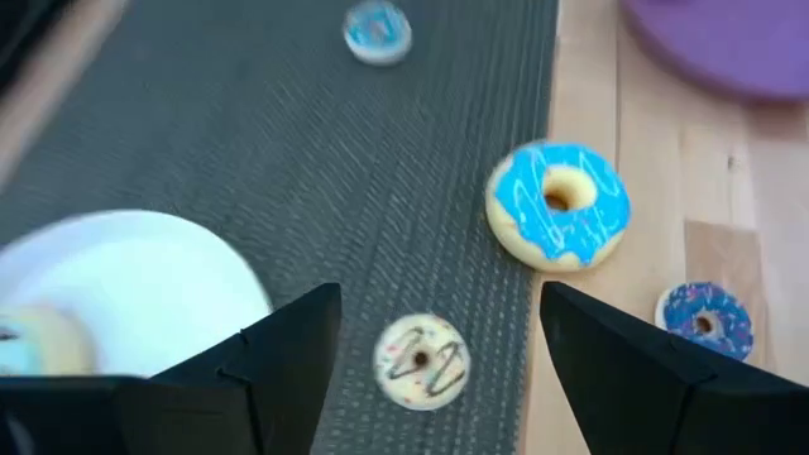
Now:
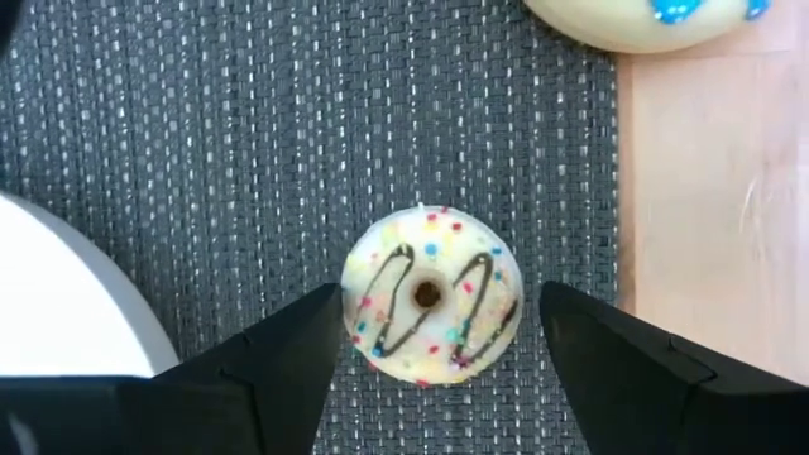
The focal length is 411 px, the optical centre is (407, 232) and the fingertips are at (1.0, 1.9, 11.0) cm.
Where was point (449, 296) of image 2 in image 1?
[432, 360]
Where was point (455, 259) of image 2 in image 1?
[441, 341]
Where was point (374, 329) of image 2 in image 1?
[391, 364]
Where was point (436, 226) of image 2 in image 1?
[437, 322]
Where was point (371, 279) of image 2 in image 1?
[402, 340]
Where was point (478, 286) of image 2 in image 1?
[448, 357]
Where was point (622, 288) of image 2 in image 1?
[525, 384]
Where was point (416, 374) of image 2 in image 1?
[405, 393]
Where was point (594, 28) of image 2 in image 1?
[521, 253]
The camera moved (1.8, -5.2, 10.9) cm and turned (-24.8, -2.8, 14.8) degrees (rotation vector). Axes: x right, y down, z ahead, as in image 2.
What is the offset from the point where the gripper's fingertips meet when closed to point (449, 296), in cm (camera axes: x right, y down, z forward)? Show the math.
Match in image 1: (432, 360)
Lens distortion: small
With the camera's turn undone = (432, 360) rotated by (24.8, 2.8, -14.8) degrees = (459, 167)
Parallax in y = 167 - 296 = -129 px
Pixels from centre = 167 - 232 = -65 px
Depth = (focal length * move down - pixels from centre * move ahead) / parallax = (411 * (-5.2) - (-65) * 10.9) / (-129) = (-2137.2 - (-708.5)) / (-129) = -1428.7 / (-129) = 11.1 cm
Right of the camera = (x - centre x) * depth / focal length = (449 - 407) * 11.1 / 411 = 1.1 cm
Down from the camera = (y - centre y) * depth / focal length = (296 - 232) * 11.1 / 411 = 1.7 cm
From the fingertips = (right, down, depth) - fingertips = (1.1, 1.7, 11.1) - (1.0, 1.9, 11.0) = (0.1, -0.2, 0.1) cm
Between the fingers? yes
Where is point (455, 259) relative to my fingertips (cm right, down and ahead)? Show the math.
Match in image 1: (441, 341)
Lens distortion: small
With the camera's turn undone = (441, 341) rotated by (24.8, 2.8, -14.8) degrees = (464, 147)
Parallax in y = 147 - 259 = -112 px
Pixels from centre = 147 - 232 = -85 px
Depth = (focal length * move down - pixels from centre * move ahead) / parallax = (411 * (-5.2) - (-85) * 10.9) / (-112) = (-2137.2 - (-926.5)) / (-112) = -1210.7 / (-112) = 10.8 cm
Right of the camera = (x - centre x) * depth / focal length = (455 - 407) * 10.8 / 411 = 1.3 cm
Down from the camera = (y - centre y) * depth / focal length = (259 - 232) * 10.8 / 411 = 0.7 cm
From the fingertips = (right, down, depth) - fingertips = (1.3, 0.7, 10.8) - (1.0, 1.9, 11.0) = (0.3, -1.2, -0.2) cm
Between the fingers? maybe
